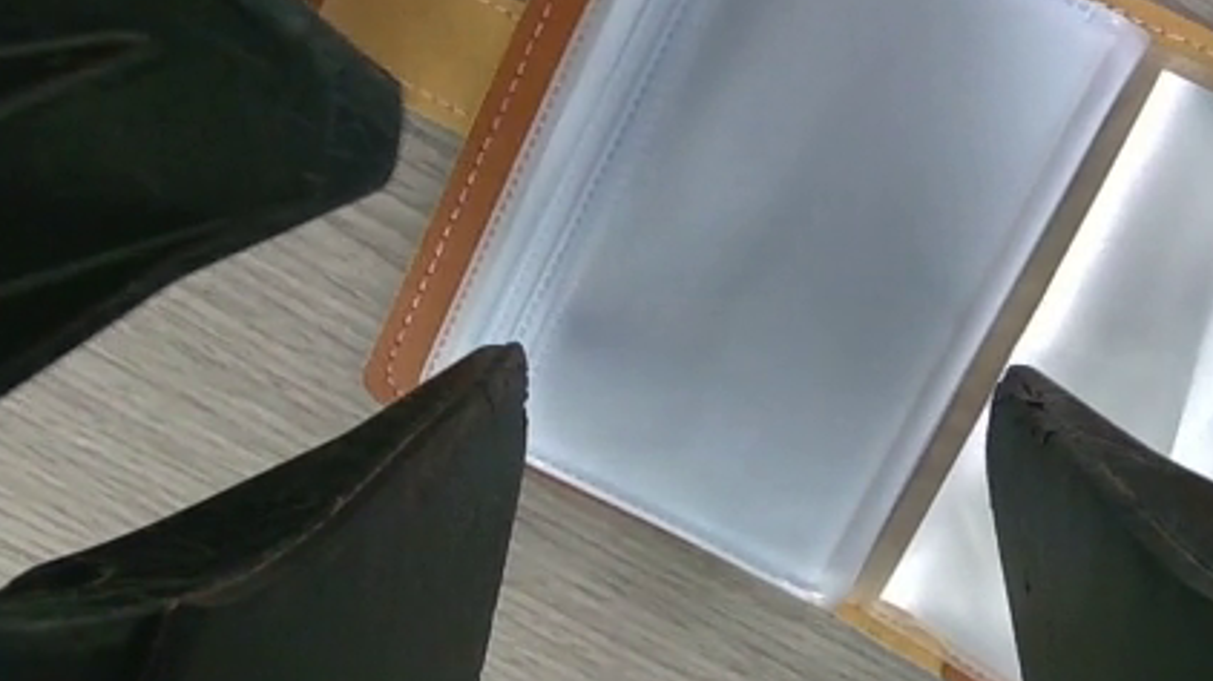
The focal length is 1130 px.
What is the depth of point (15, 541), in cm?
17.8
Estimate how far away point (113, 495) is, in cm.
17.7
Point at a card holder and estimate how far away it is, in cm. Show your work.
Location: (731, 245)
Edge pixels: (850, 618), (1157, 7)
Size in the image = sqrt((1157 - 850)**2 + (618 - 7)**2) = 684 px
Real size ~ 10.3 cm
Depth = focal length * real size / size in the image = 1130 * 10.3 / 684 = 17.0 cm
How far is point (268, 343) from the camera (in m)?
0.172
